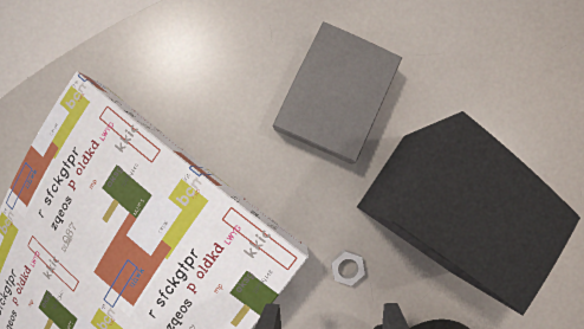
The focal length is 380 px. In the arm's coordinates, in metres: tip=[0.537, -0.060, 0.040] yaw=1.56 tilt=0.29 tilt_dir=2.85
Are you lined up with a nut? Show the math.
Nut: at (357, 271)
Where the gripper would land: (321, 274)
Offset right in the image ≈ 0.022 m
Offset up in the image ≈ 0.003 m
Image right, in the arm's axes = (cos(yaw), sin(yaw)) = (cos(1.56), sin(1.56)) = (0.011, 1.000)
Image up, in the arm's axes = (-sin(yaw), cos(yaw)) = (-1.000, 0.011)
Move = offset right × image right + offset up × image up = 0.022 × (0.011, 1.000) + 0.003 × (-1.000, 0.011) = (-0.003, 0.022) m
Goal = tip + move = (0.537, -0.060) + (-0.003, 0.022) = (0.534, -0.038) m
Length of the move = √((-0.003)² + 0.022²) = 0.022 m
Lined up (within 0.02 m)? 0.022 ≥ 0.02, so no
